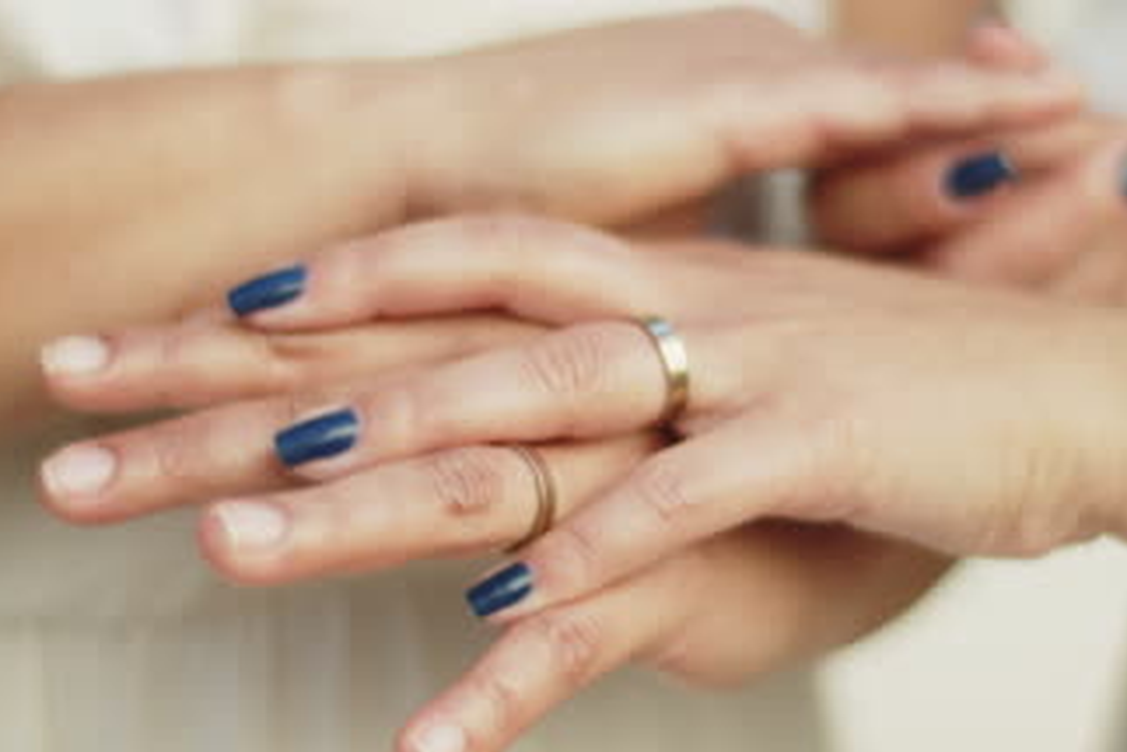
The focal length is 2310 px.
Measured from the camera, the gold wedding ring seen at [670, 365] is 17 inches away.
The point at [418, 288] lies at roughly 17 inches from the camera.
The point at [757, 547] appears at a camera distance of 18 inches.
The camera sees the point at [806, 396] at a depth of 17 inches.
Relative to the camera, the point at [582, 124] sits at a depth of 17 inches.
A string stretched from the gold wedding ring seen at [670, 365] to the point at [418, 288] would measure 2 inches.
